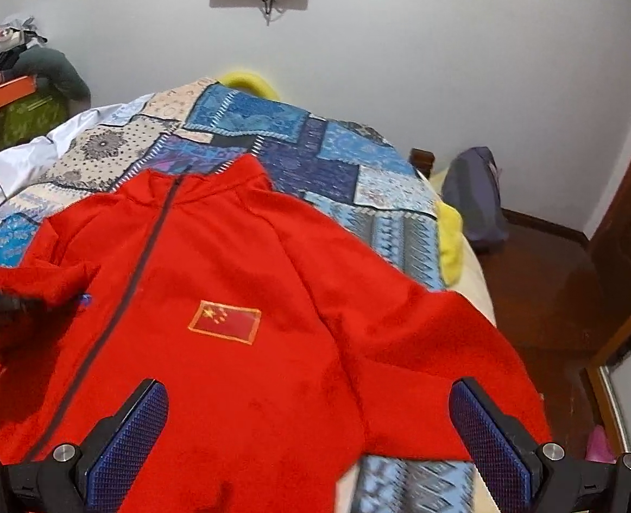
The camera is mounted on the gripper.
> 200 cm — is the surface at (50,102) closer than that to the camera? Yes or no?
Yes
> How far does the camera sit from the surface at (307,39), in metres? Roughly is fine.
Roughly 1.21 m
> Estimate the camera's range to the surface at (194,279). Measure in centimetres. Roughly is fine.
Roughly 32 cm
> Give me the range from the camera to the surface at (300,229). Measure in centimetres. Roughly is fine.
Roughly 36 cm
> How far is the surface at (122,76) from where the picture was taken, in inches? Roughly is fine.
Roughly 50 in
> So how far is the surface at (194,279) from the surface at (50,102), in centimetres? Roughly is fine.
Roughly 169 cm
